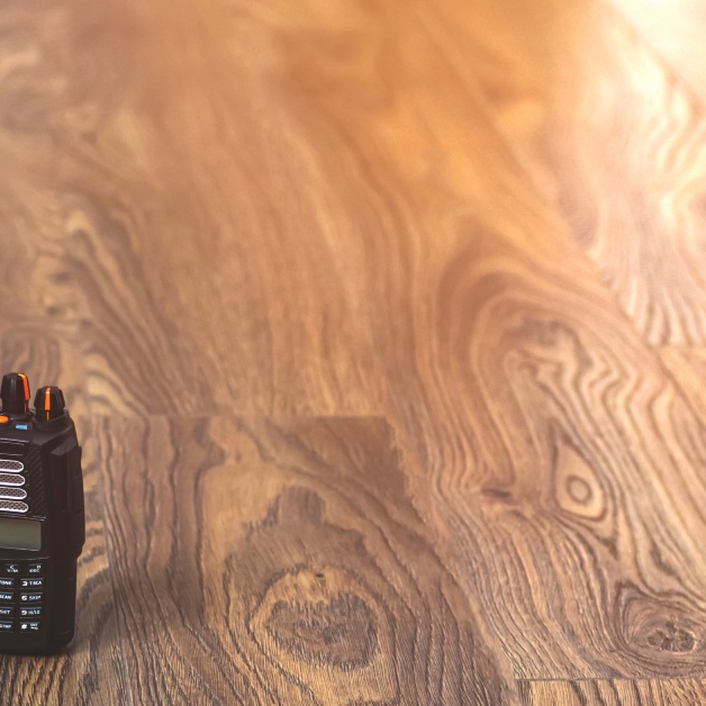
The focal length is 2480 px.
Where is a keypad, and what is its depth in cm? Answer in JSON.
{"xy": [2, 594], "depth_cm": 116.3}
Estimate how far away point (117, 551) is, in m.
1.301
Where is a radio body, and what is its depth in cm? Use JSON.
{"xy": [10, 530], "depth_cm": 113.4}
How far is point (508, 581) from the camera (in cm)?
129.9
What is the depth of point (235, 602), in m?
1.264
